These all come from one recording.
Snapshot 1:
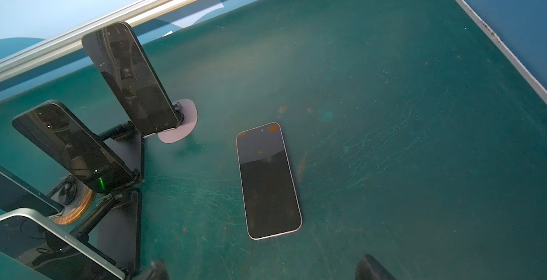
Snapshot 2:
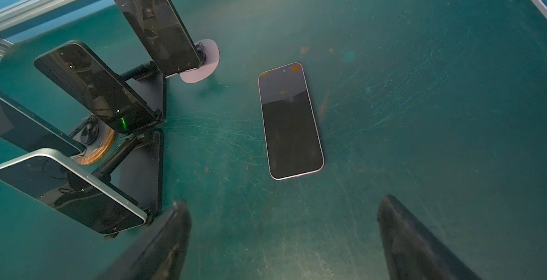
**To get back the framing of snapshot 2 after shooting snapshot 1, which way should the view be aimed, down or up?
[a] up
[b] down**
[b]

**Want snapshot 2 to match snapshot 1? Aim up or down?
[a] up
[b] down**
[a]

